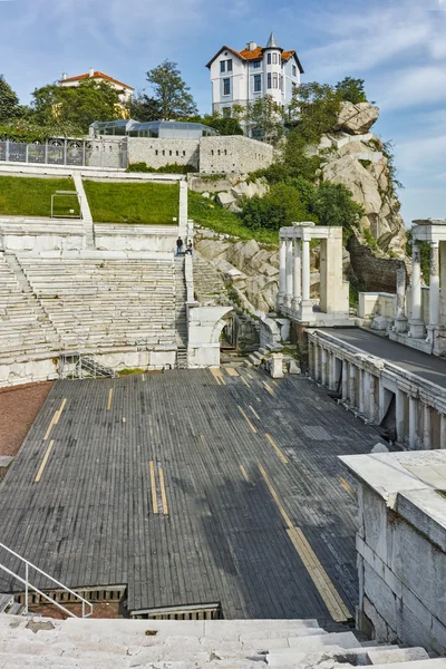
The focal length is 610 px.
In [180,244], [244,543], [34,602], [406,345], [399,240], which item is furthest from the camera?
[399,240]

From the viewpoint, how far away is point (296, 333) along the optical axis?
93.7 feet

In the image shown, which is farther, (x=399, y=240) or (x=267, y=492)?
(x=399, y=240)

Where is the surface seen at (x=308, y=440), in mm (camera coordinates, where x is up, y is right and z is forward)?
(-3066, 2456, 17422)

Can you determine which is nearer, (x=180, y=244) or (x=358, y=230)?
(x=180, y=244)

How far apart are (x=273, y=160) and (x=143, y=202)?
773 inches

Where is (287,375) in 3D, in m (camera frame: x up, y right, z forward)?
(-1.74, 2.75, 25.94)

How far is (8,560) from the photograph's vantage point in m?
10.8

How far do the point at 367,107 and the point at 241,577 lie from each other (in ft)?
206

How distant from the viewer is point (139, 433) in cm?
1812

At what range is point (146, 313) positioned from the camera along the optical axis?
94.3 feet

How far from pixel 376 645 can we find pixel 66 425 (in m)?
13.4

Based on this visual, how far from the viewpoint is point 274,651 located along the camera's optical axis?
6203mm

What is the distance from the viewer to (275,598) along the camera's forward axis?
977 cm

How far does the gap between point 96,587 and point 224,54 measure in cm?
7574

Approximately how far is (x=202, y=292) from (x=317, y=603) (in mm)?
24770

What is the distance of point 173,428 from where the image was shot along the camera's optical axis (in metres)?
18.6

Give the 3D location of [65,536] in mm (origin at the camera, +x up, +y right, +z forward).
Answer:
(-3943, -3074, 11789)

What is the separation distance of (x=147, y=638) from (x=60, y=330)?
68.8 feet

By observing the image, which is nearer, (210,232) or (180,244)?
(180,244)

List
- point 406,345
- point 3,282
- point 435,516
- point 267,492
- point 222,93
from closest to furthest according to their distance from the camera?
point 435,516, point 267,492, point 406,345, point 3,282, point 222,93

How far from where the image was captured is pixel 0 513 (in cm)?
1273

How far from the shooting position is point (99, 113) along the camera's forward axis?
65.7 metres
